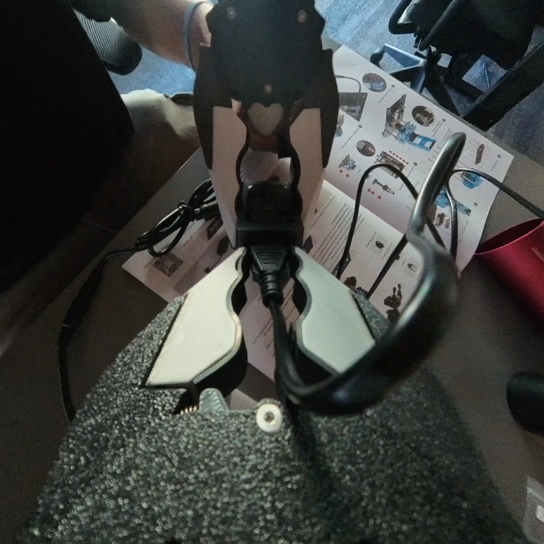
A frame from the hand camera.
Between the spot at 196,277 and the spot at 499,212, which is nearer the lens? Use a full sentence.
Of the spot at 499,212 and the spot at 196,277, nearest the camera position is the spot at 196,277.

camera to the spot at 372,184 distance pls
A rough figure will do. Use a full sentence.
The distance from the camera to the spot at 372,184 is 0.27 m.

Between the spot at 14,434 and the spot at 509,487, what's the distance? A rough figure will do. Reply in plain English.
Straight-line distance, the spot at 14,434 to the spot at 509,487: 0.42 m.

